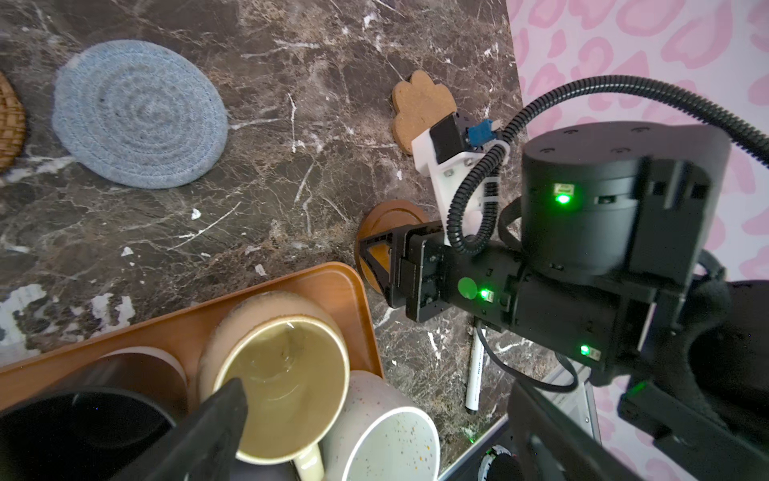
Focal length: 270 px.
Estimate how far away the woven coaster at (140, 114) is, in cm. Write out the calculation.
True size ≈ 10.8 cm
Opposite edges: (131, 186), (149, 42)
Size in pixels = √((149 - 131)² + (186 - 42)²) = 145 px
Depth = focal length · true size / size in pixels = 270 · 10.8 / 145 = 20.1 cm
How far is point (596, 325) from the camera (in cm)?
13.9
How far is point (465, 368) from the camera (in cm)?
37.5
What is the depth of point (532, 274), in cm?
16.6
